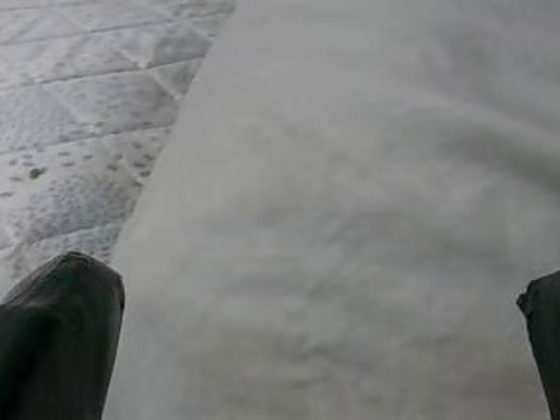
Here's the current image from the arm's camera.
> Hey, which is nearer the camera, the spot at x=38, y=140 or the spot at x=369, y=396?
In this photo, of the spot at x=38, y=140 and the spot at x=369, y=396, the one closer to the camera is the spot at x=369, y=396.
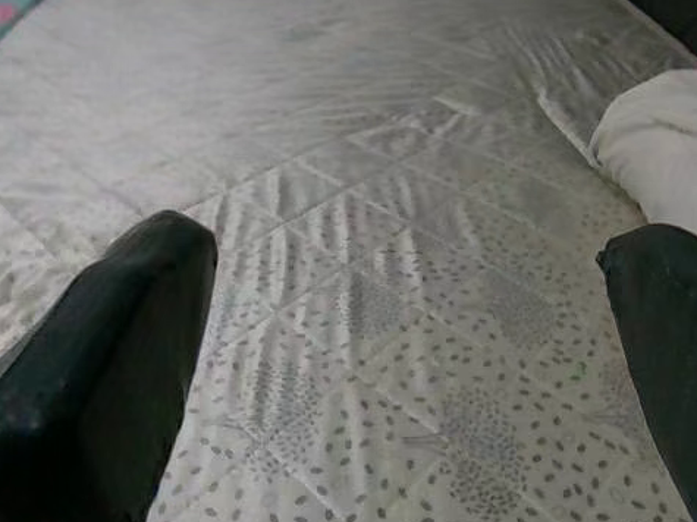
> Hey, which is nearer the camera, the spot at x=618, y=219 or the spot at x=489, y=109?
In this photo, of the spot at x=618, y=219 and the spot at x=489, y=109, the one closer to the camera is the spot at x=618, y=219.
